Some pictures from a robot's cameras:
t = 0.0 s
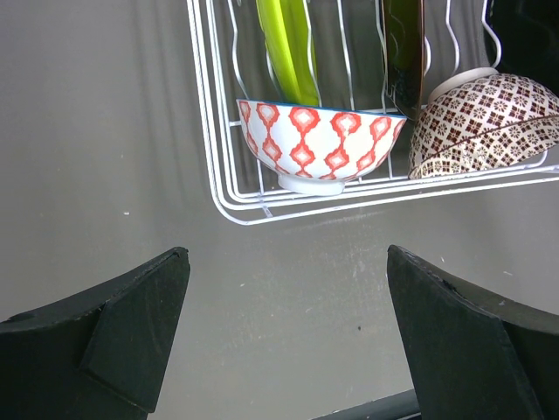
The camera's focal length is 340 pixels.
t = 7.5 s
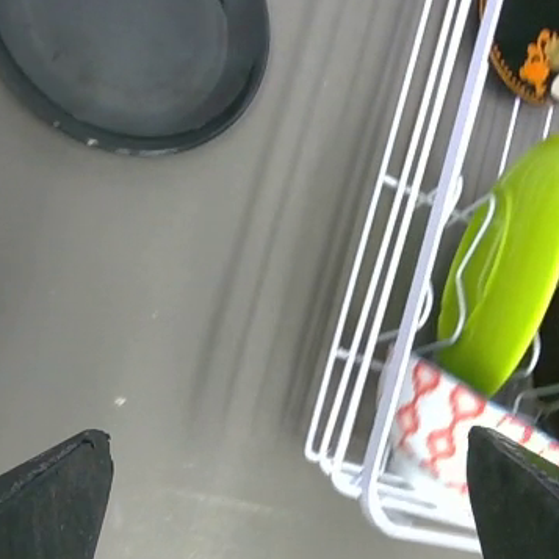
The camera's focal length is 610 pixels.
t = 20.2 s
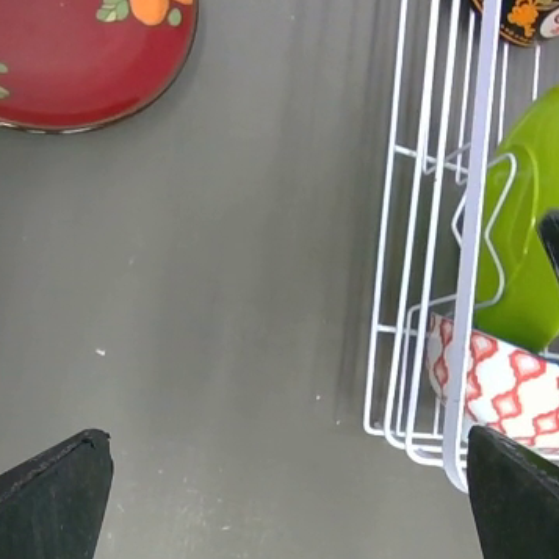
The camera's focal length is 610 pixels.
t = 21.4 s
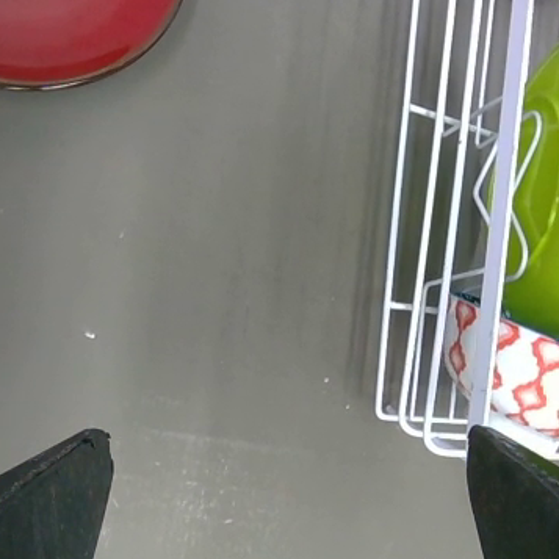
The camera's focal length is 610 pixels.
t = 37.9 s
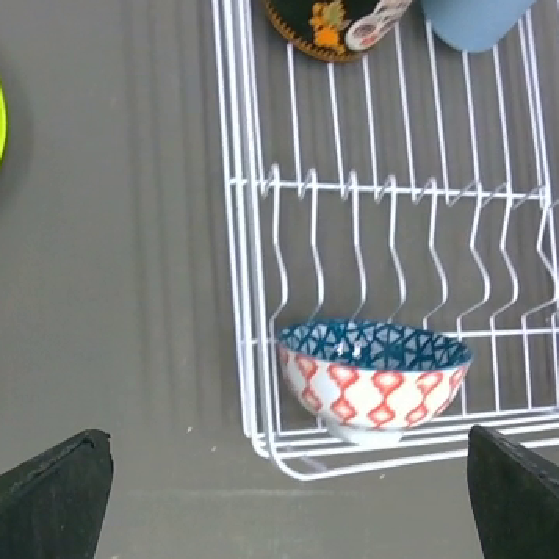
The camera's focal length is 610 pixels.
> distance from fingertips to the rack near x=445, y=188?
38.5 centimetres.
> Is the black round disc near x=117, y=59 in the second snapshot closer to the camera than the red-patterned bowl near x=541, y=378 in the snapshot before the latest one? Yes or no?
No.
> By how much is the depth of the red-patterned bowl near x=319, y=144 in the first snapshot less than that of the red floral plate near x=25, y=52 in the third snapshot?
7.7 centimetres.
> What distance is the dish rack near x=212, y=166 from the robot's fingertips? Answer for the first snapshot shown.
18.2 centimetres.
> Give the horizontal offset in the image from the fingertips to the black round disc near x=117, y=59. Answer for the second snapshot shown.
Left by 9.0 centimetres.
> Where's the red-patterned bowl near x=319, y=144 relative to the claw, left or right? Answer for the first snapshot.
Right.
